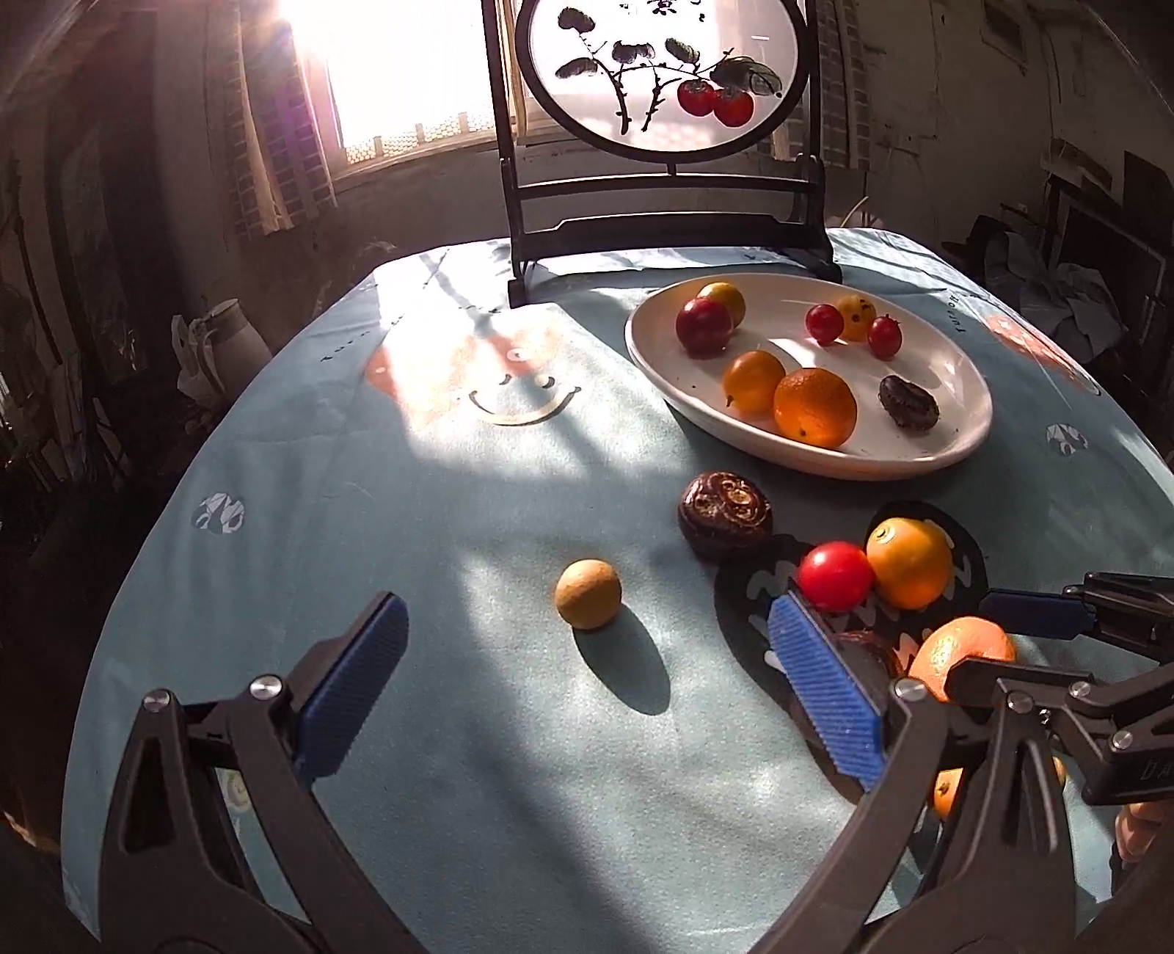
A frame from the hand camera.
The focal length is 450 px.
**Does the small tan fruit at (588, 593) have a width larger than 0.01 meters?**
yes

